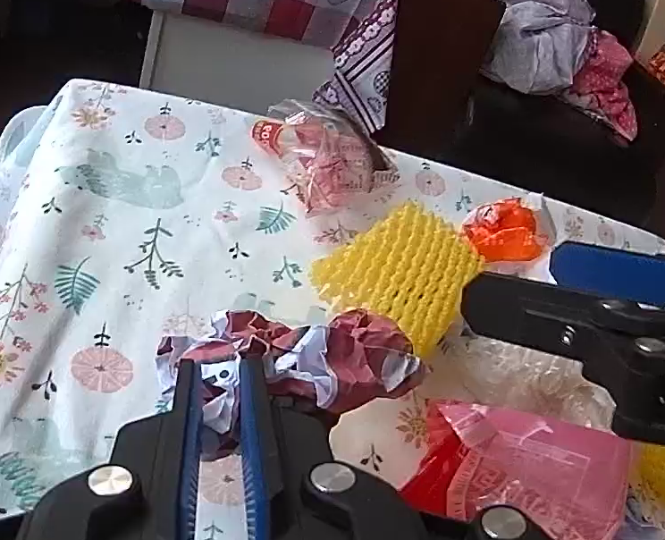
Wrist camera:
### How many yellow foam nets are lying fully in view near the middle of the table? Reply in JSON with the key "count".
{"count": 1}

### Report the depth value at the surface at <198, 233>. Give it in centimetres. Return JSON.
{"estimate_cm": 26}

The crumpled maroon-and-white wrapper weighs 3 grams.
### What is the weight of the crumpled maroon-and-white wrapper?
3 grams

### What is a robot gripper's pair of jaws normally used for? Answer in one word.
Grasping

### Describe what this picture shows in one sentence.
Black and blue gripper jaws reach over a table with a white patterned cloth, where crumpled wrappers, plastic packaging and a yellow foam net are scattered.

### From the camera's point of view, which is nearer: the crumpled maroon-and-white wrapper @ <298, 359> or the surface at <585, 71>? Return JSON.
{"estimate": "crumpled maroon-and-white wrapper @ <298, 359>"}

